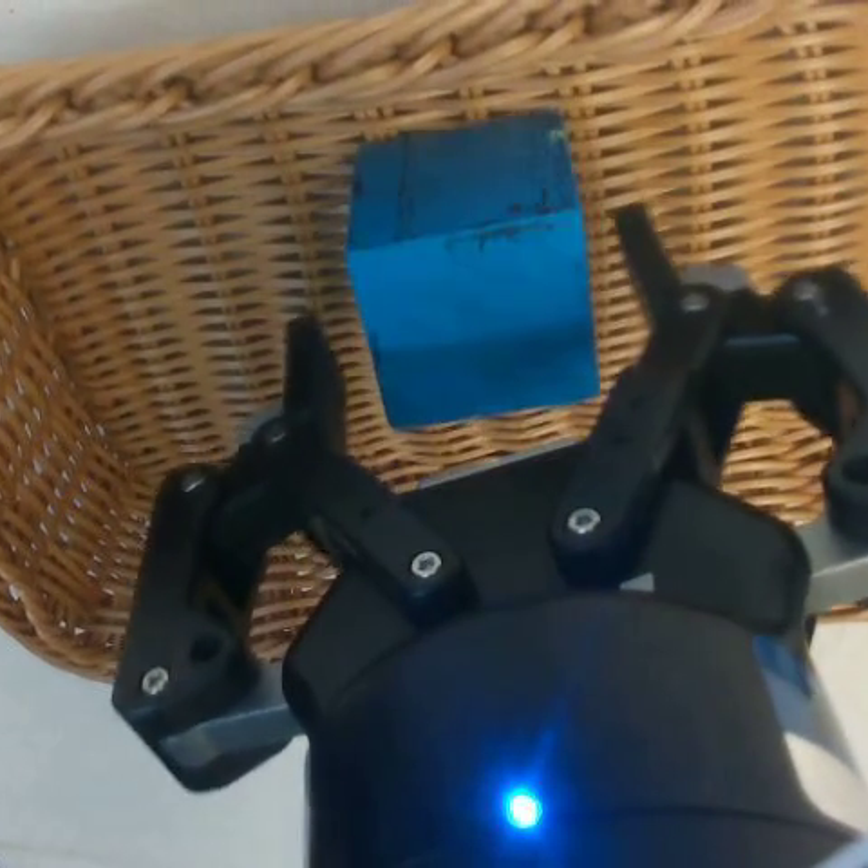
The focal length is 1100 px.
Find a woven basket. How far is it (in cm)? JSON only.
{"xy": [35, 308], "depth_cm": 30.7}
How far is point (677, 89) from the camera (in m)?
0.257
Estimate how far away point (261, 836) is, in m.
0.553
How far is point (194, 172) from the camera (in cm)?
27.5
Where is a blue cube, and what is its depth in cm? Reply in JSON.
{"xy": [476, 272], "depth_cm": 22.8}
